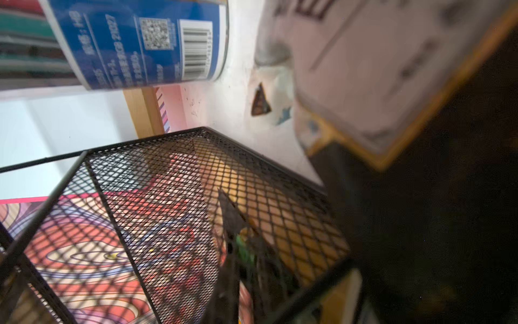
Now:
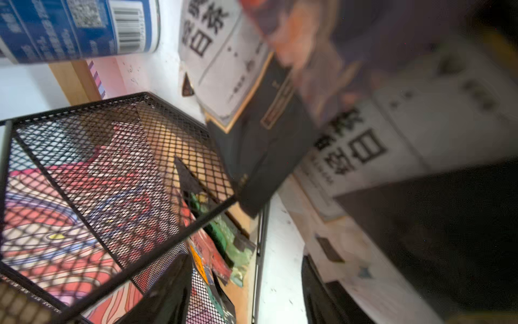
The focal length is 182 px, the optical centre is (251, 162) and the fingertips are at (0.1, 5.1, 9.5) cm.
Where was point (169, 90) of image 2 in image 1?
[228, 121]
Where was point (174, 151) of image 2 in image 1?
[223, 183]
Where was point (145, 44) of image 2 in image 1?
[209, 69]
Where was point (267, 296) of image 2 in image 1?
out of view
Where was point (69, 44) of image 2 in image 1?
[137, 68]
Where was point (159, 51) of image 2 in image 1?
[222, 77]
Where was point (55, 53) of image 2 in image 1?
[123, 79]
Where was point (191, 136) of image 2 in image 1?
[247, 169]
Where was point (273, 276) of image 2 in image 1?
out of view
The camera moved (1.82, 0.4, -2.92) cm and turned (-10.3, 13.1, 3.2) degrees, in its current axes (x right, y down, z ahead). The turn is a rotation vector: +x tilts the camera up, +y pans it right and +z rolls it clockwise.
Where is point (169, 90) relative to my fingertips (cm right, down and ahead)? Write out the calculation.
In image 1: (228, 121)
Lens distortion: small
Without the rotation = (228, 121) rotated by (10.3, -13.1, -3.2) degrees = (177, 84)
Disparity in x = 177 - 169 = 8 px, too small to triangulate
Estimated depth ~ 14.6 cm
Right of the camera ~ -6.6 cm
Down from the camera ~ -5.3 cm
Offset = (right, down, depth) - fingertips = (-6.6, -5.3, 14.6) - (0.1, 5.1, 9.5) = (-6.7, -10.4, 5.1) cm
Between the fingers? no
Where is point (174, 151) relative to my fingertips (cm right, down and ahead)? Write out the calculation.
In image 1: (223, 183)
Lens distortion: small
Without the rotation = (223, 183) rotated by (10.3, -13.1, -3.2) degrees = (179, 153)
Disparity in x = 179 - 174 = 5 px, too small to triangulate
Estimated depth ~ 14.6 cm
Right of the camera = (x - centre x) * depth / focal length = (174 - 251) * 14.6 / 182 = -6.2 cm
Down from the camera = (y - centre y) * depth / focal length = (151 - 162) * 14.6 / 182 = -0.9 cm
Offset = (right, down, depth) - fingertips = (-6.2, -0.9, 14.6) - (0.1, 5.1, 9.5) = (-6.3, -6.0, 5.1) cm
Between the fingers? no
